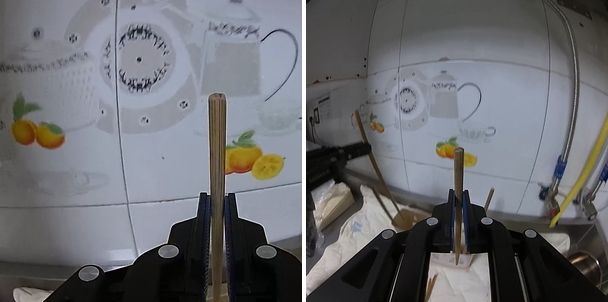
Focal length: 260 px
Question: Estimate the distance from the camera to the spot at (x=188, y=130). Use inches. Answer in JSON.
Answer: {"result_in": 10.6}

Question: is the camera less than 20 inches away from the spot at (x=106, y=141)
Answer in JSON.
Answer: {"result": true}

Question: Relative to the spot at (x=292, y=16), how far back does the spot at (x=60, y=276) sit, in inches? Answer in JSON.
Answer: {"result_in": 4.3}

Question: The spot at (x=34, y=270) closer than 30 inches to the lens? Answer in JSON.
Answer: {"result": true}

